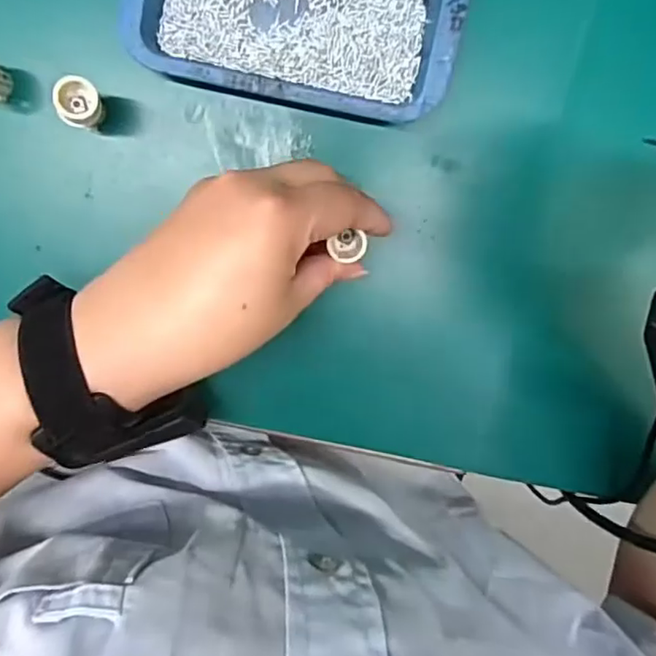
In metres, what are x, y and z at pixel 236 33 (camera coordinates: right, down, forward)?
(-0.046, -0.147, 0.274)

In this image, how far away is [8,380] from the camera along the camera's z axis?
0.22m

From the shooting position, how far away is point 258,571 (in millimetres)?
208

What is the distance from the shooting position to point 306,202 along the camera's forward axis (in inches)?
8.93

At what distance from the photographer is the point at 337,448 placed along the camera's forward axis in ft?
1.22

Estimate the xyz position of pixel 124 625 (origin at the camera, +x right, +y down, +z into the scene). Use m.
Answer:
(-0.062, 0.089, 0.179)

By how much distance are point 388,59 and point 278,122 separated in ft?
0.21

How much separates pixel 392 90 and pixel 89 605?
25.0 centimetres

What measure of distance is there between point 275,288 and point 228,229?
1.27 inches

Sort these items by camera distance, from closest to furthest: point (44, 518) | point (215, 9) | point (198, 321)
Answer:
point (198, 321)
point (215, 9)
point (44, 518)

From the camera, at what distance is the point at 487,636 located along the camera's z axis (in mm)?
214

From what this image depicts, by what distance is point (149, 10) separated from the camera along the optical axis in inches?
10.14

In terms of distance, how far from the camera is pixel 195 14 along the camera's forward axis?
0.886 ft

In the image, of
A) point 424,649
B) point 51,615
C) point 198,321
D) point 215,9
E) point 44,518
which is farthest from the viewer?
point 44,518

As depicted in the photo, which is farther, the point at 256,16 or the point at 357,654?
the point at 256,16

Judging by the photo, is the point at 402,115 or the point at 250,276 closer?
the point at 250,276

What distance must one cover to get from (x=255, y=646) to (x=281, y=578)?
0.088 feet

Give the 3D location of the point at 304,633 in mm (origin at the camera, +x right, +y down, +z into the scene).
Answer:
(-8, 95, 190)

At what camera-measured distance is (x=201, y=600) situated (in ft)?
0.62

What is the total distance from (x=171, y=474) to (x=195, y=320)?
121mm

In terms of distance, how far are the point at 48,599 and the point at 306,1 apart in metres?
0.27

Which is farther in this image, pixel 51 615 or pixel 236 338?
pixel 236 338

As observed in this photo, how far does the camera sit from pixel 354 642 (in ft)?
0.64
